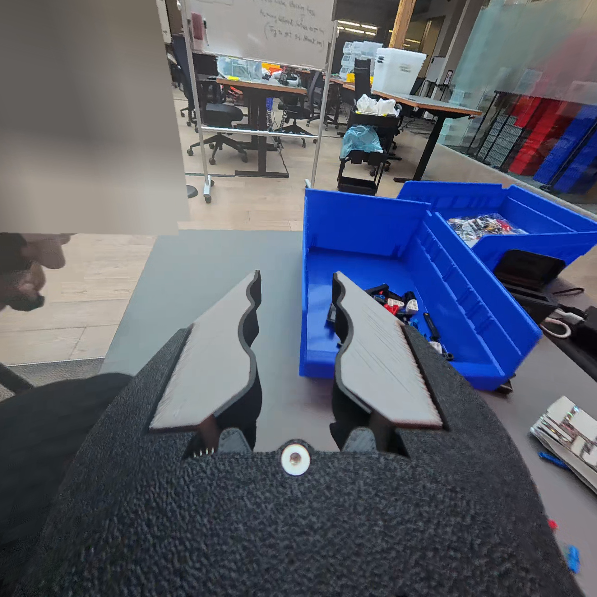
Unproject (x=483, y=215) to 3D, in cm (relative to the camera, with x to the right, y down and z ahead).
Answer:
(40.3, -18.1, 54.6)

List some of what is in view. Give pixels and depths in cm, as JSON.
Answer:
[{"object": "blue bin", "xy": [478, 326], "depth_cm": 28.1}]

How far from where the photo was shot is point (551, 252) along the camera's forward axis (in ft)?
1.36

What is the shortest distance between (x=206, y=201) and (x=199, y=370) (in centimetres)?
225.9

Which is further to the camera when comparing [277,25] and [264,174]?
[264,174]

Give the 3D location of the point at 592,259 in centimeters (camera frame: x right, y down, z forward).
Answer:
(242.1, -32.1, 206.3)

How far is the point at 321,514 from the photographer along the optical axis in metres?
0.04

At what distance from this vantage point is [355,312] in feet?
0.33

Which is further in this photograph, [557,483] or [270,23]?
[270,23]

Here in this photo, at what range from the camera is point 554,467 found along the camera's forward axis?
236mm

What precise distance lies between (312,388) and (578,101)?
16.350 feet

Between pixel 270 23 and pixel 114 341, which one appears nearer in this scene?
pixel 114 341

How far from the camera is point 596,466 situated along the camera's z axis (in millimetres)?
232

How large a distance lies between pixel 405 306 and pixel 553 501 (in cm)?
23.5

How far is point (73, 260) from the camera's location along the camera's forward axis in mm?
1396

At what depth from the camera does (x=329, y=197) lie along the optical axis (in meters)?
0.41

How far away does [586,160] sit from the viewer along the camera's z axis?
3.14 m

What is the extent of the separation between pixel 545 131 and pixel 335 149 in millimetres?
2883
